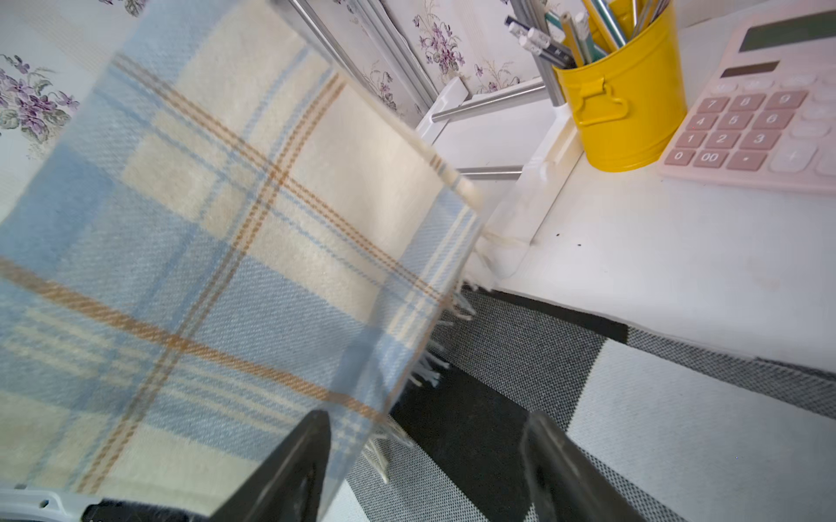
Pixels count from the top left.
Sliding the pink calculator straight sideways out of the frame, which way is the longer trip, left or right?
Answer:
Left.
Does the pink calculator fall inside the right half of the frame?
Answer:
Yes.
